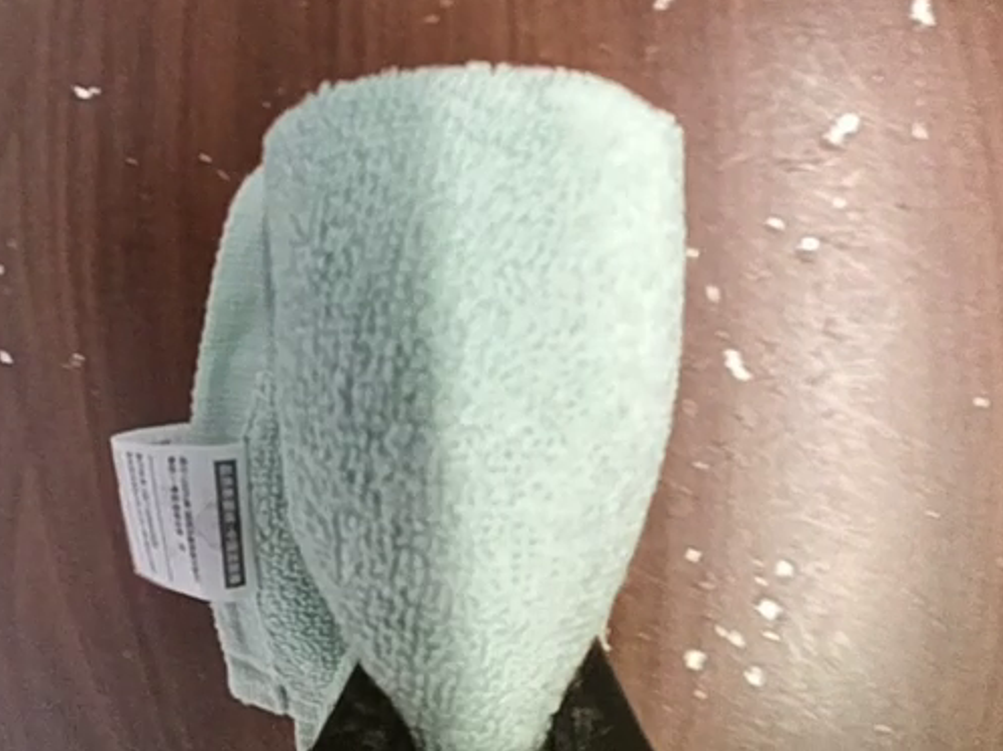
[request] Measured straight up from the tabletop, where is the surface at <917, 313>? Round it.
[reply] 0in
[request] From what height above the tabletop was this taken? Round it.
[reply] 5in
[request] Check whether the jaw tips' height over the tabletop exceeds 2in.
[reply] no
